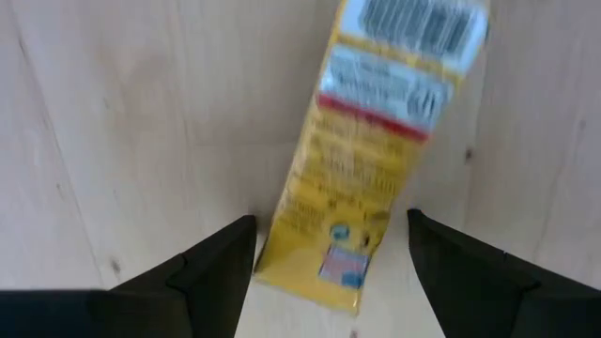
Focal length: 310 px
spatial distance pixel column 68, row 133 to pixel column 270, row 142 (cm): 6.0
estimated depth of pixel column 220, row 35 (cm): 7.7
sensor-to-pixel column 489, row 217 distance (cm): 9.6
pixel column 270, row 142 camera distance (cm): 8.8
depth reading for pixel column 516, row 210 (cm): 9.4
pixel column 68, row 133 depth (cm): 8.9
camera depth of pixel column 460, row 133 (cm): 8.5
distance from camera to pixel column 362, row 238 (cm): 8.6
